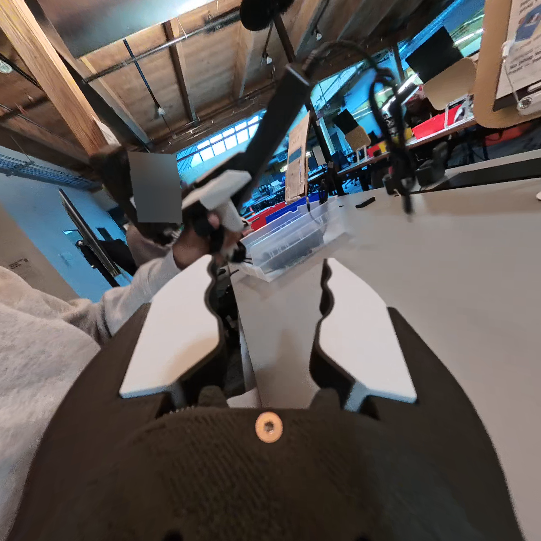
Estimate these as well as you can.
Compute the depth of the grey table located at (439, 278) in camera coordinates. I need it in cm. Reply in plain English.
The camera is 29.0 centimeters from the grey table located at (439, 278).
Given 4 centimeters, is the point at (357, 279) nearer the camera than that? Yes or no?
no
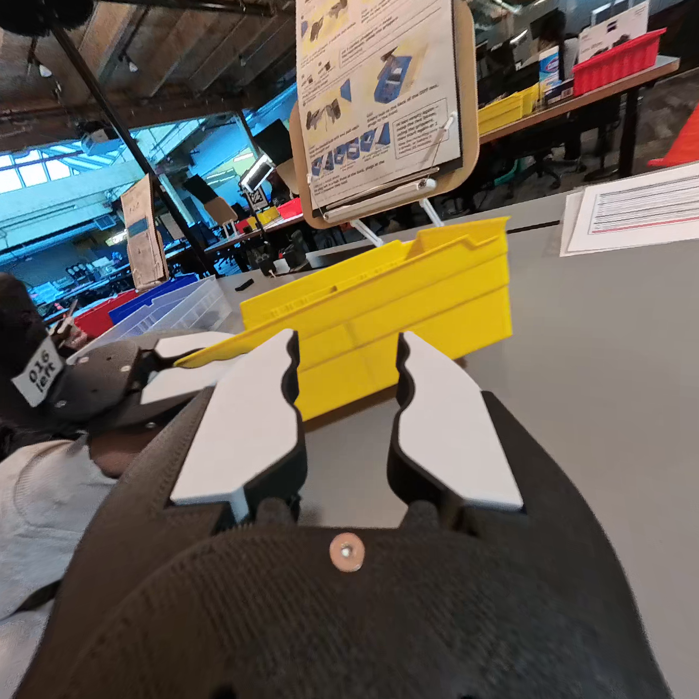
Compute the depth of the instruction sheet located at (378, 106) in camera coordinates. I need it in cm. Reply in plain English.
The camera is 46.4 centimeters from the instruction sheet located at (378, 106).
Given 30 centimeters, is the bin located at (416, 302) nearer the camera than that? Yes or no?
yes
